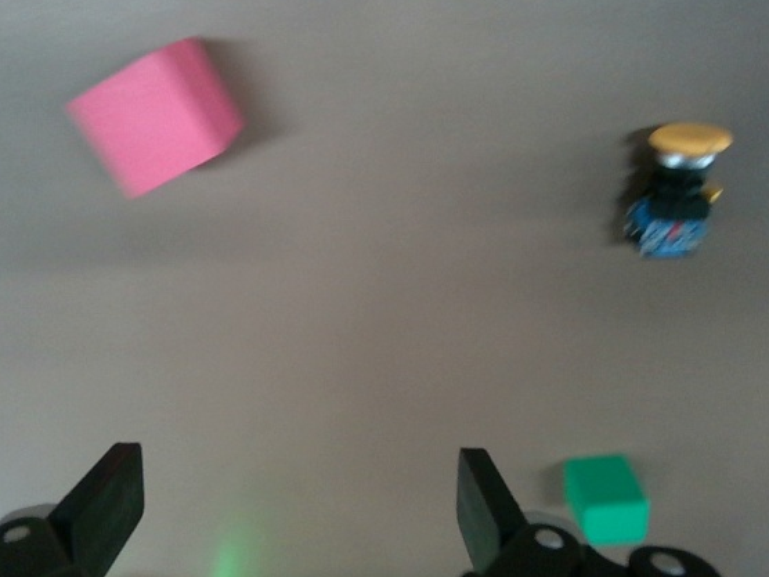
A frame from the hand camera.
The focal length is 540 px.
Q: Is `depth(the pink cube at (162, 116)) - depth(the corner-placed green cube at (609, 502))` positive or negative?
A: negative
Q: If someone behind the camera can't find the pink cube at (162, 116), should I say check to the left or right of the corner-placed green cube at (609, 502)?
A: left
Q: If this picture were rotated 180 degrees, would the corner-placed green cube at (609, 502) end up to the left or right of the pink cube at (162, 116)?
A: left
